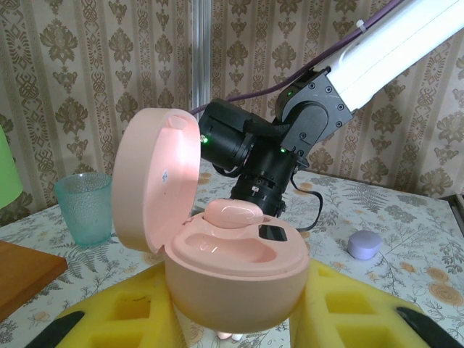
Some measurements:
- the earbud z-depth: 0.08 meters.
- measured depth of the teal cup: 0.38 meters.
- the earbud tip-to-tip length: 0.02 meters.
